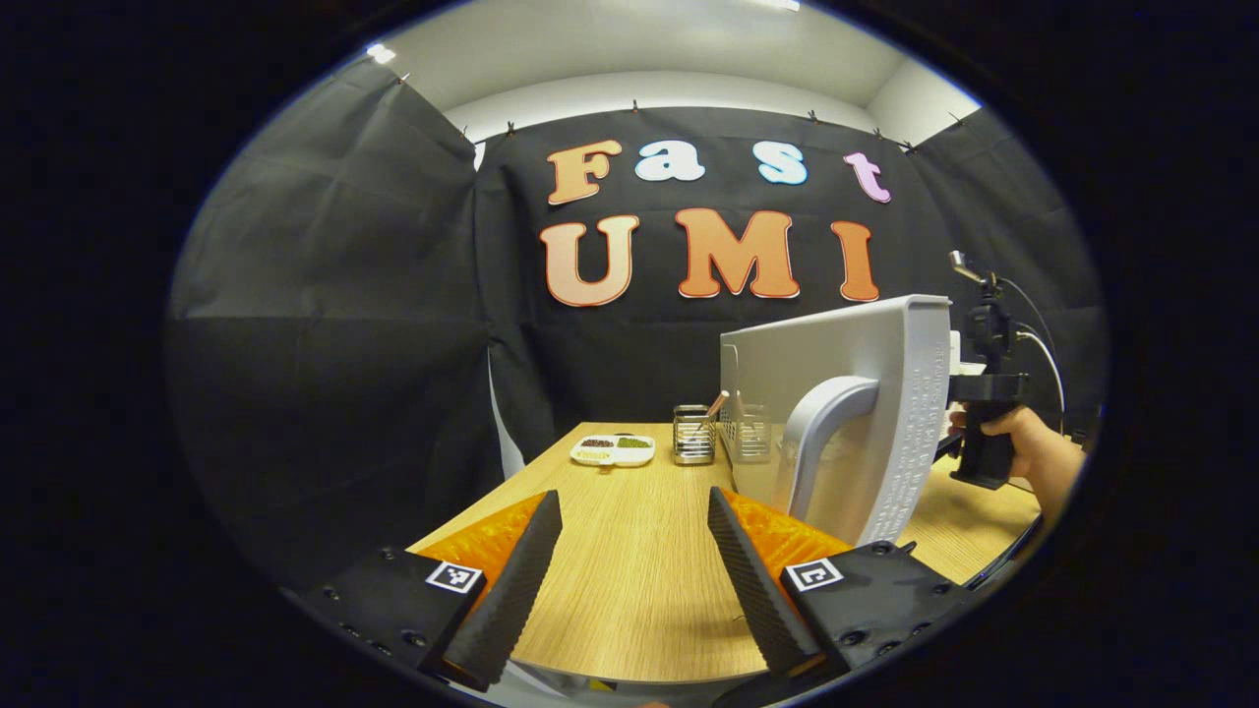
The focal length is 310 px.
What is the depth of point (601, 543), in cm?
29.3
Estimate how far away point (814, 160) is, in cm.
76.7
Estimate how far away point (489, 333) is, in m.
0.969
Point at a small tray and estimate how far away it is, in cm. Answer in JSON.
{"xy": [610, 455], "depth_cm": 57.0}
